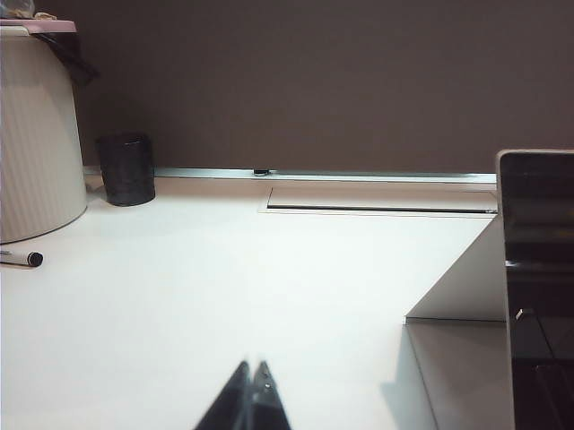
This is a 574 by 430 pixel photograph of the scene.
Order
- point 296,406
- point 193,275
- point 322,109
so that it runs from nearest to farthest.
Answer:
point 296,406
point 193,275
point 322,109

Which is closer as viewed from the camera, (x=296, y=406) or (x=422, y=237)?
(x=296, y=406)

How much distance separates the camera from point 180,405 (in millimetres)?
300

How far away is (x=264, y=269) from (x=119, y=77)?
44.5cm

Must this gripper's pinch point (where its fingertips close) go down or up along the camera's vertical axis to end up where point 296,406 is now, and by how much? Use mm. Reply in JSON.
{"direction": "down", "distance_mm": 101}

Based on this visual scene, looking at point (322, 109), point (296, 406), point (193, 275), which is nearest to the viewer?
point (296, 406)

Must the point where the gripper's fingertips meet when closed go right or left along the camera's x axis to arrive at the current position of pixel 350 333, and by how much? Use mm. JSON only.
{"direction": "right", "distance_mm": 60}

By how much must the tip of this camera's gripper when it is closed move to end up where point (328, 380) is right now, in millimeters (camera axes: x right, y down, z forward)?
(36, 91, 226)

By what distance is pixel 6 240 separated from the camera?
527 mm

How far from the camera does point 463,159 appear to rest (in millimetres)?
712

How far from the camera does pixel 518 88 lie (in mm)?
655

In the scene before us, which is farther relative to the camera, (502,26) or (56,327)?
(502,26)

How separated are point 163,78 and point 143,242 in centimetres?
30.4

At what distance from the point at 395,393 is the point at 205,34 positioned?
583 millimetres

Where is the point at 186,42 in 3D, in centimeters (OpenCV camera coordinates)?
(-17.4, -27.8, 65.5)

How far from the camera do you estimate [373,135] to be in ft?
2.31

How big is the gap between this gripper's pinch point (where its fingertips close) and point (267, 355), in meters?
0.26

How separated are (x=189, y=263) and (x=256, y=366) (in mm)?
188

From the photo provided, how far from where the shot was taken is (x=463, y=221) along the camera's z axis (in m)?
0.59

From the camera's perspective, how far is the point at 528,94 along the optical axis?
0.66 meters

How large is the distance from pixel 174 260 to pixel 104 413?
21.5 cm

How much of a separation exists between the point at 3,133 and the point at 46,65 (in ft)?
0.32

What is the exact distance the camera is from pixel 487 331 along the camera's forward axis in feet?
1.22

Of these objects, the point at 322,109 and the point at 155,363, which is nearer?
the point at 155,363

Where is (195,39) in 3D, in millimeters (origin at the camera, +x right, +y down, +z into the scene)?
(-157, -281, 652)

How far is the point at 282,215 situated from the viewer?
60.9 cm

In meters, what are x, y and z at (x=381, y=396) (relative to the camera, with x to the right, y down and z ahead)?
(0.065, 0.135, 0.307)
